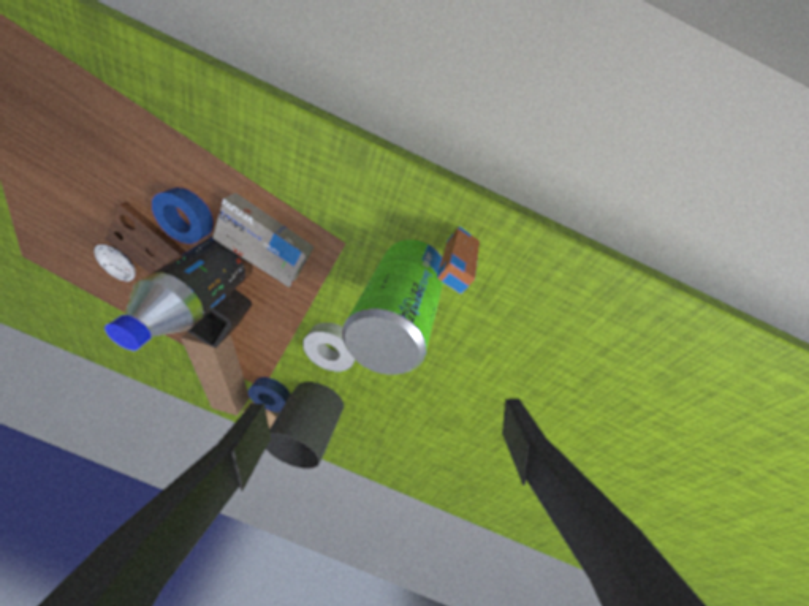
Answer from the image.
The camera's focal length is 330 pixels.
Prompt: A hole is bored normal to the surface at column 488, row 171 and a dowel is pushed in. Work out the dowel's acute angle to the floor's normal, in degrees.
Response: 0

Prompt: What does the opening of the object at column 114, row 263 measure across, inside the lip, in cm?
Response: 4.8

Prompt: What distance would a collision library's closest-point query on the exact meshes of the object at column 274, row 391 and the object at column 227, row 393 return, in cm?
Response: 1.8

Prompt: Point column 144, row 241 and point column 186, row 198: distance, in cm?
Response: 10.9

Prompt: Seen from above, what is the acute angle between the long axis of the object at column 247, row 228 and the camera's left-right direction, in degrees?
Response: 34

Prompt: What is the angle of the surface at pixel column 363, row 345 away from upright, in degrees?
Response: 90

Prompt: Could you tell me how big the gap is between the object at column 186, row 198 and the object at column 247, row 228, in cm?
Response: 1.4

